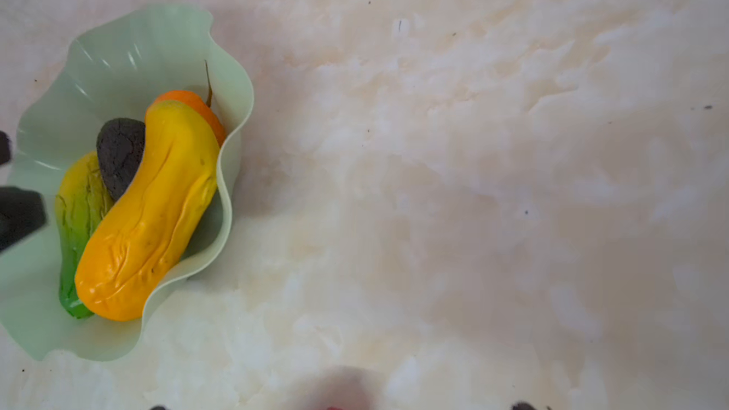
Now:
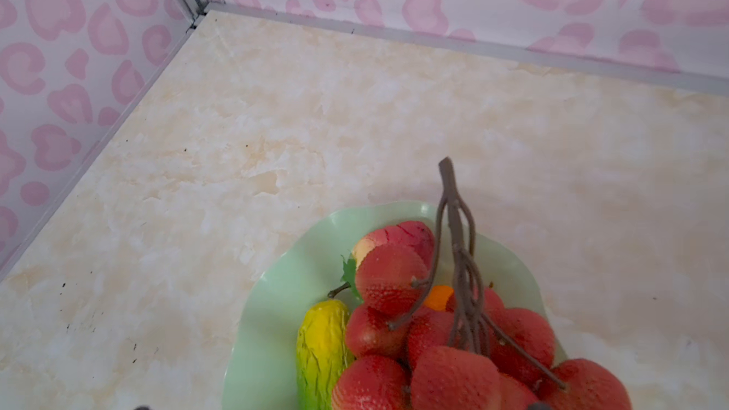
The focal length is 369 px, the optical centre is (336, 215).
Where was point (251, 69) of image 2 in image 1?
[30, 13]
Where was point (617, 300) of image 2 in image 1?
[340, 22]
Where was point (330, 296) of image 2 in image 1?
hidden
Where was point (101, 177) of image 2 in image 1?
out of view
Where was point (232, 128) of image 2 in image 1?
[23, 73]
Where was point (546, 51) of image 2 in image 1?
out of view
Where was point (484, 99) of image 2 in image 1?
out of view
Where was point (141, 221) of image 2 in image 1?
out of view
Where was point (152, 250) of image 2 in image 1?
out of view
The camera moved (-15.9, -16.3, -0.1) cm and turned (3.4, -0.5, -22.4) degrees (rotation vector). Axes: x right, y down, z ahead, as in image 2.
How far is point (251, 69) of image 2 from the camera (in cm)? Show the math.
Match in image 1: (30, 13)
Lens distortion: small, but non-square pixels can throw off triangulation
Depth by eye ≈ 49.6 cm
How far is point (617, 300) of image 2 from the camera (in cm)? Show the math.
Match in image 1: (340, 22)
Lens distortion: small, but non-square pixels can throw off triangulation
Depth by eye ≈ 27.5 cm
